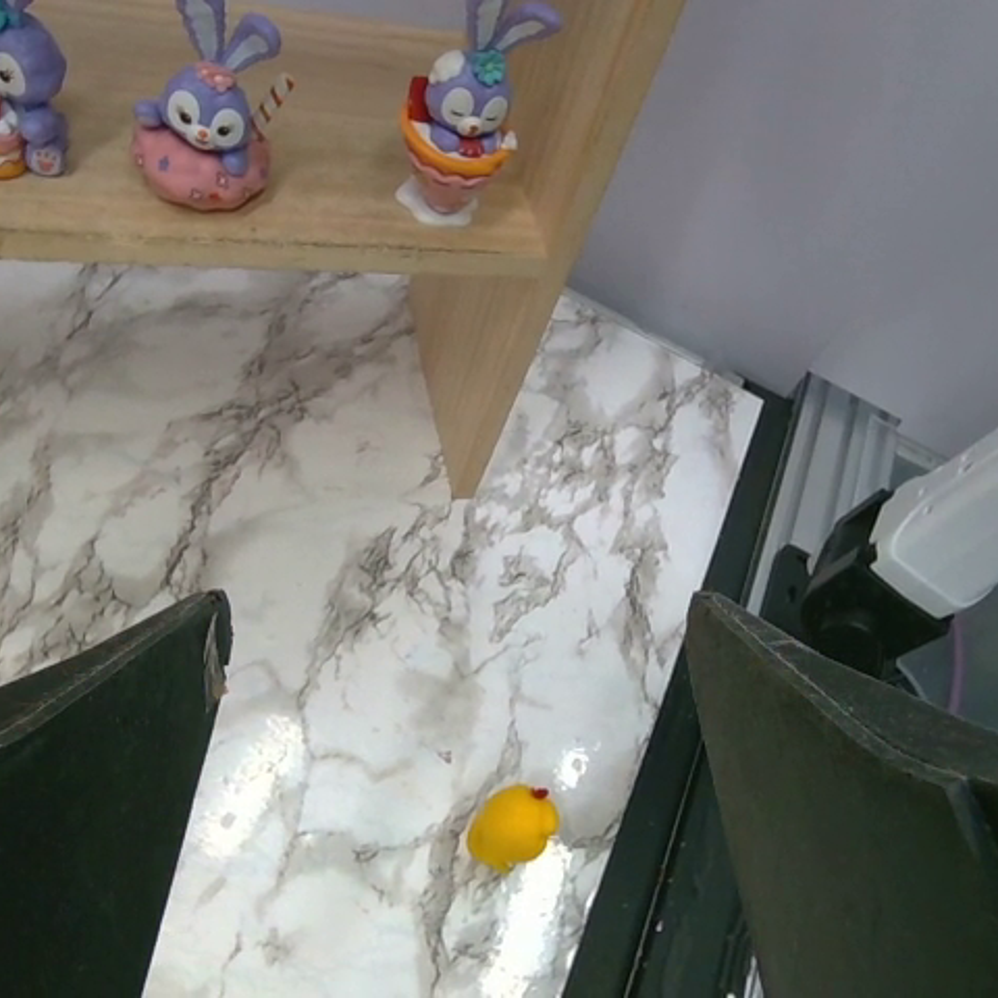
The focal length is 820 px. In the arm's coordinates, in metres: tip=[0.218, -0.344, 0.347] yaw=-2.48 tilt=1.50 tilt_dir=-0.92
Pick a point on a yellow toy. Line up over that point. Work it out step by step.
Yellow toy: pixel (514, 826)
Going straight down, the gripper lands at: (320, 918)
Gap right in the picture: about 0.089 m
Gap up in the picture: about 0.039 m
Picture right, in the arm's axes = (cos(yaw), sin(yaw)) = (cos(-2.48), sin(-2.48)) = (-0.789, -0.614)
Picture up, in the arm's axes = (-sin(yaw), cos(yaw)) = (0.614, -0.789)
Move = gap right * picture right + gap up * picture up = 0.089 * (-0.789, -0.614) + 0.039 * (0.614, -0.789) = (-0.046, -0.085) m
Target = tip + move = (0.218, -0.344) + (-0.046, -0.085) = (0.172, -0.429) m
Distance to move = sqrt((-0.046)^2 + (-0.085)^2) = 0.097 m
Lined up before moving (within 0.02 m)? 0.097 >= 0.02, so no
